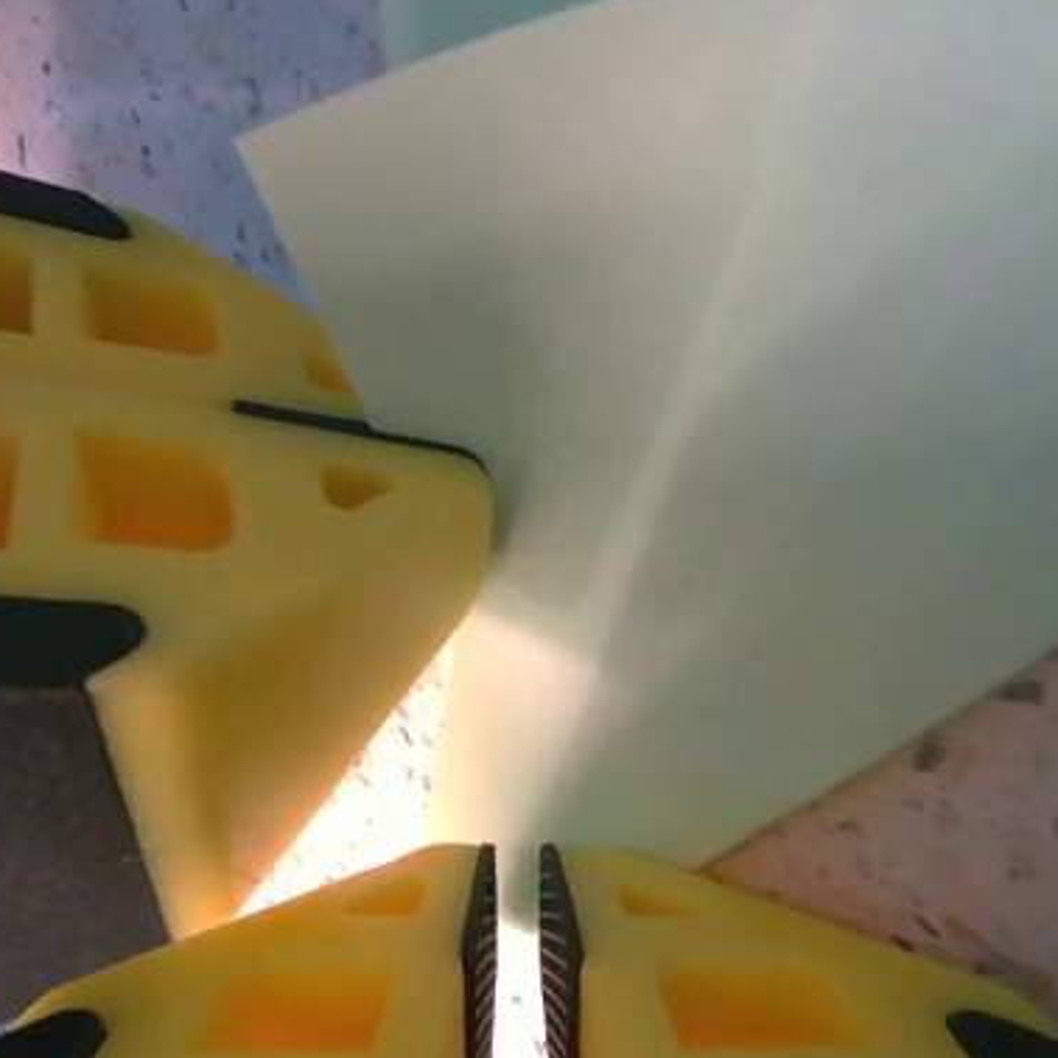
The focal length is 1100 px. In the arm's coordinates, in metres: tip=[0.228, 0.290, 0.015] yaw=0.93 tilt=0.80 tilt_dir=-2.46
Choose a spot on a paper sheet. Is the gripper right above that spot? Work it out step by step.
Paper sheet: pixel (874, 300)
Spot straight below the gripper: (574, 863)
Offset right in the picture ≈ 0.024 m
Offset up in the picture ≈ 0.052 m
Picture right, in the arm's axes = (cos(yaw), sin(yaw)) = (cos(0.93), sin(0.93)) = (0.598, 0.802)
Picture up, in the arm's axes = (-sin(yaw), cos(yaw)) = (-0.802, 0.598)
Move = offset right * picture right + offset up * picture up = 0.024 * (0.598, 0.802) + 0.052 * (-0.802, 0.598) = (-0.027, 0.050) m
New position = tip + move = (0.228, 0.290) + (-0.027, 0.050) = (0.201, 0.340) m
Length of the move = sqrt((-0.027)^2 + 0.050^2) = 0.057 m
Lined up (within 0.02 m)? 0.057 >= 0.02, so no
